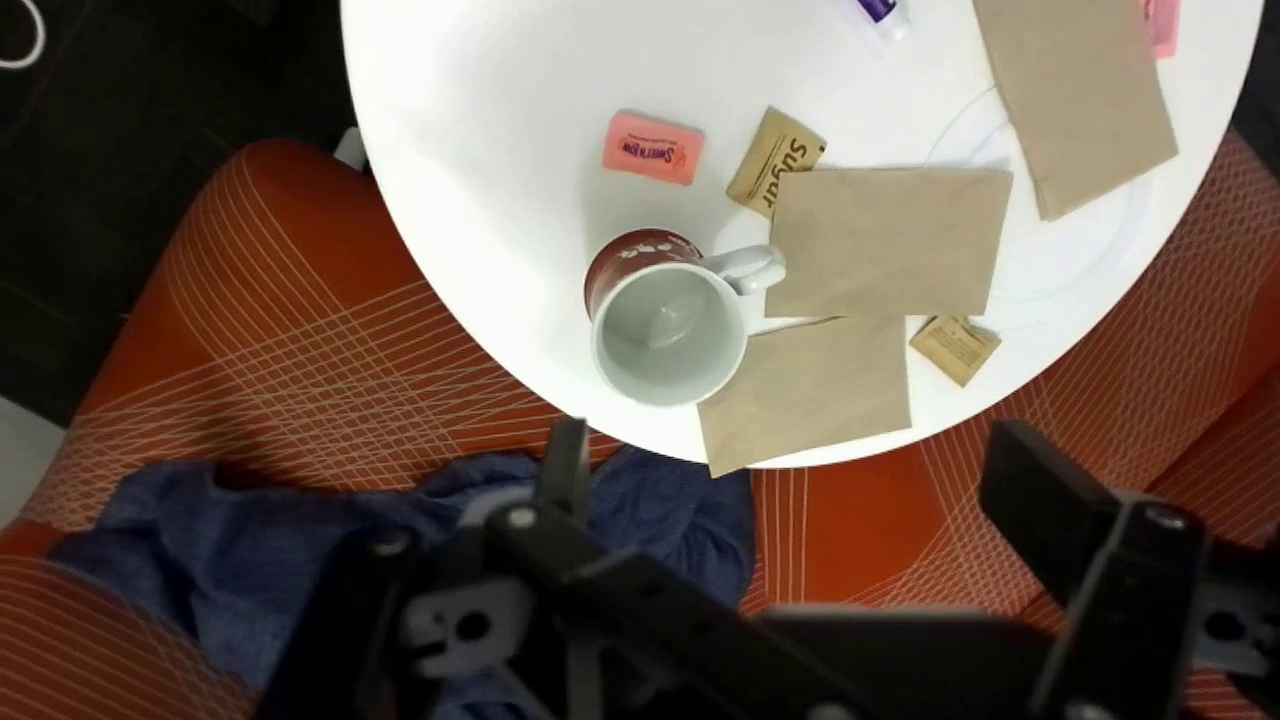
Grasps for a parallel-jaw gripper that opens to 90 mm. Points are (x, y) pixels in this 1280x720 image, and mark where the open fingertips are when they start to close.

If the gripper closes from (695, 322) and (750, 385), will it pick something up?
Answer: Yes

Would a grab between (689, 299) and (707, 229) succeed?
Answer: Yes

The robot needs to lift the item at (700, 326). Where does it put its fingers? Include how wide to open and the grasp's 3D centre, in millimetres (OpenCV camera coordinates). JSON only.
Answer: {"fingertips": [[690, 309], [766, 305]], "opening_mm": 50, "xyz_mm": [53, -35, 469]}

